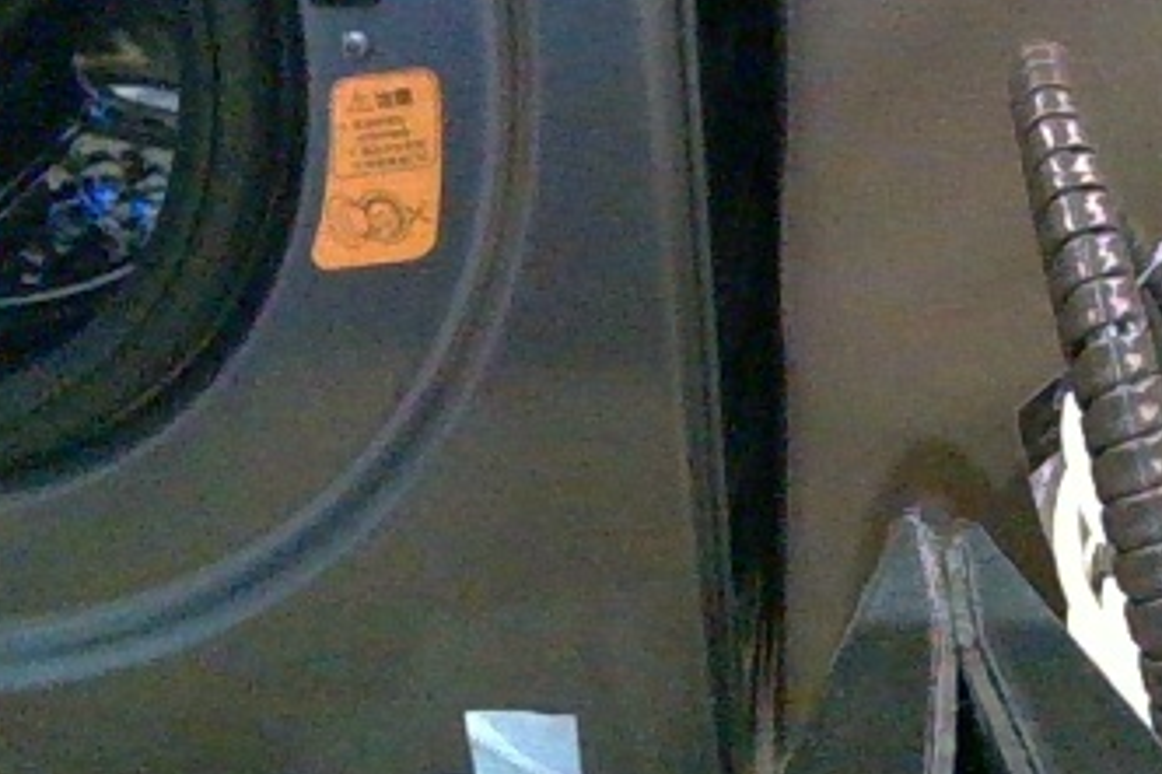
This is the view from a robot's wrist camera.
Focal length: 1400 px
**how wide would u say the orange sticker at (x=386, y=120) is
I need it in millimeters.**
roughly 31 mm

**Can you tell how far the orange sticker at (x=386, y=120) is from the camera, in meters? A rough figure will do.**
roughly 0.39 m

